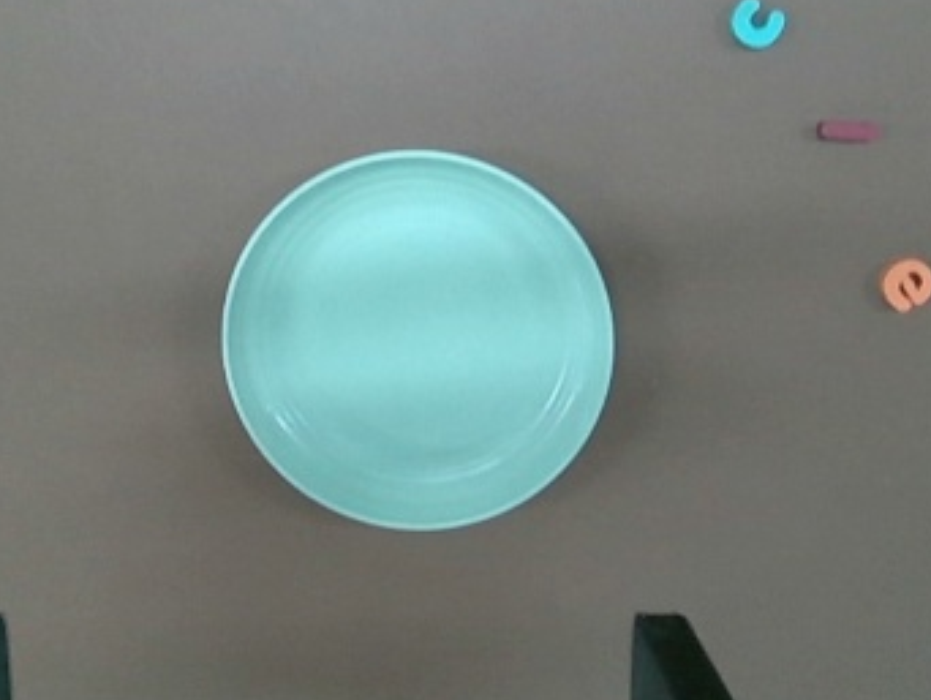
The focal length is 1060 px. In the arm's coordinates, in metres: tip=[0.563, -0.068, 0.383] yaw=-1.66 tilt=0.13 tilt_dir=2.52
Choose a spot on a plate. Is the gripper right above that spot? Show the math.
Plate: at (415, 306)
Where the gripper would land: (417, 212)
Offset right in the picture ≈ -0.002 m
Offset up in the picture ≈ -0.049 m
Picture right, in the arm's axes = (cos(yaw), sin(yaw)) = (cos(-1.66), sin(-1.66)) = (-0.089, -0.996)
Picture up, in the arm's axes = (-sin(yaw), cos(yaw)) = (0.996, -0.089)
Move = offset right · picture right + offset up · picture up = -0.002 · (-0.089, -0.996) + (-0.049) · (0.996, -0.089) = (-0.049, 0.006) m
New position = tip + move = (0.563, -0.068) + (-0.049, 0.006) = (0.514, -0.062) m
Distance to move = √((-0.049)² + 0.006²) = 0.049 m
Lined up (within 0.02 m)? 0.049 ≥ 0.02, so no
